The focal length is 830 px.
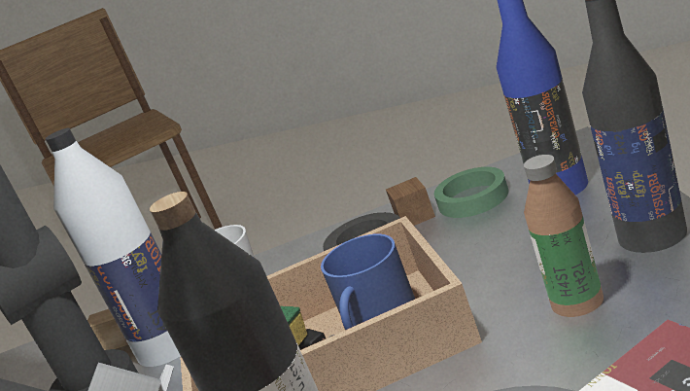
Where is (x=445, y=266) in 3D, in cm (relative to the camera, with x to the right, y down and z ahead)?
(10.7, 7.6, 87.9)

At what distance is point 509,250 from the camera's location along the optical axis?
3.324ft

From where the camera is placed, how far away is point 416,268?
103.9cm

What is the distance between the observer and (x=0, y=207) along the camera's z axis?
90.9 centimetres

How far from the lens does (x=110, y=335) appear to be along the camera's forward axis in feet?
3.722

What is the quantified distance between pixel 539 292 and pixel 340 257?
22.9 centimetres

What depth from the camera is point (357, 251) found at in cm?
97.2

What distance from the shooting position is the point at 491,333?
2.873 ft

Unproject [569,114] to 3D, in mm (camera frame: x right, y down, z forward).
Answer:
(285, -103, 1052)

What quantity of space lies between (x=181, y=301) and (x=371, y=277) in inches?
12.16

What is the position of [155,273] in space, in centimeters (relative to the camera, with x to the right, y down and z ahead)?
(-23.3, 9.7, 103.3)

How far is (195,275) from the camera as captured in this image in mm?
621

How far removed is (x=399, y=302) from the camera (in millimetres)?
917

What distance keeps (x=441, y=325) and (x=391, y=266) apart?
92 millimetres

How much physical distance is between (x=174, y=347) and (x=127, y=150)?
1723 mm

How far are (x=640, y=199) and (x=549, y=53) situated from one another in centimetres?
23.4

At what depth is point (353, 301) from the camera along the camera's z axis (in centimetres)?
90.6
